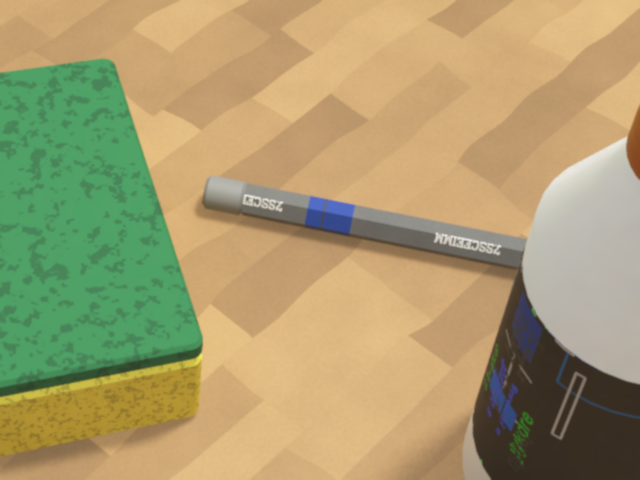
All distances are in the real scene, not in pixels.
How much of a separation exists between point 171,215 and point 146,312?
2.67 inches

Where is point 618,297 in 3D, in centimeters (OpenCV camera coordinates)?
(5.9, 1.1, 29.0)

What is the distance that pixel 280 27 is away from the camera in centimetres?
47.4

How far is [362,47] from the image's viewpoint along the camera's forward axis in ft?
1.548

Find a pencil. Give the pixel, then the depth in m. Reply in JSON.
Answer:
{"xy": [362, 222], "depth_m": 0.412}

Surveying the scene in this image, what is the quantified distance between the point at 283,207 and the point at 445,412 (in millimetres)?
76

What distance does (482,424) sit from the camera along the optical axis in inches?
13.85

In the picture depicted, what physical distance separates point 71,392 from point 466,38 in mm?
198

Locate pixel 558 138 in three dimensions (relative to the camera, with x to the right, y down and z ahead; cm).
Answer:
(7.4, -3.1, 45.4)

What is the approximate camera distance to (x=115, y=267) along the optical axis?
1.190 feet

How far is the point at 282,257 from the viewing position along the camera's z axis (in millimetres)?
412

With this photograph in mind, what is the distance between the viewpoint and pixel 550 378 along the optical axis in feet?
1.028

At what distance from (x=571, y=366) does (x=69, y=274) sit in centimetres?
12.8

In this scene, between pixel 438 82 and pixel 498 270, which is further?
pixel 438 82

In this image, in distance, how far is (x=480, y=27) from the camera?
1.587 ft

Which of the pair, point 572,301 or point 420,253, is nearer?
point 572,301

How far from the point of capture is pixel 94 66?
0.408 m

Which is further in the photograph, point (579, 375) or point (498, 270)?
point (498, 270)
